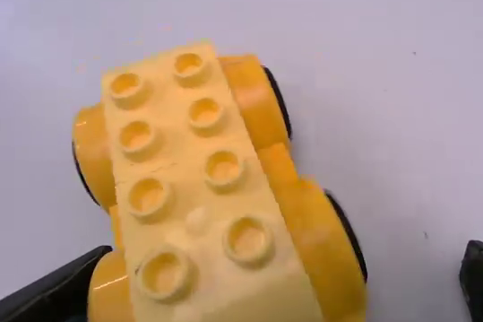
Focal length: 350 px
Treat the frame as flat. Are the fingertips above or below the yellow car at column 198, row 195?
below

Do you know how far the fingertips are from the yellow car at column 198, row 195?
3.8 centimetres

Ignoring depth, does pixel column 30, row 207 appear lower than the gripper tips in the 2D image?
no

